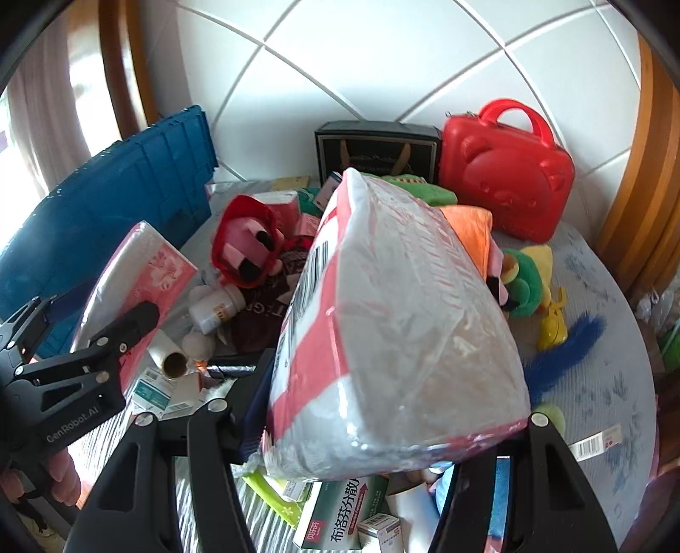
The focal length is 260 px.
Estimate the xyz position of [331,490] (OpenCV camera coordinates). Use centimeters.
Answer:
(-0.7, 18.3, 18.6)

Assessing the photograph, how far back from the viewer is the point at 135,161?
313 mm

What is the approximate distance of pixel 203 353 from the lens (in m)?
0.33

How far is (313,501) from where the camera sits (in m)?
0.17

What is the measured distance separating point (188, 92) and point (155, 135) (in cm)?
43.0

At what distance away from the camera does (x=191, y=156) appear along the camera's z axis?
1.465 ft

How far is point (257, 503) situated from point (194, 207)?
570mm

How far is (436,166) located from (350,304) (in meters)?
0.56

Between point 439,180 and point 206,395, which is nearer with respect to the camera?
point 206,395

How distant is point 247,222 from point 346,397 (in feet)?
1.02

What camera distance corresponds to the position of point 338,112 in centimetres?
57.0

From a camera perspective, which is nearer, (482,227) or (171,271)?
(171,271)

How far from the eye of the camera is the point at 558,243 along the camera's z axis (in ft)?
1.59

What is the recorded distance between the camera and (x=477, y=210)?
0.695ft

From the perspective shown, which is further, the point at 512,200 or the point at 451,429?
the point at 512,200

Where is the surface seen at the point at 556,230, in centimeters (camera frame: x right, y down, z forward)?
(59.3, -15.7, 51.8)

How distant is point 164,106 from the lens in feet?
1.94

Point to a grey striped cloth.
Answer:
(612, 340)
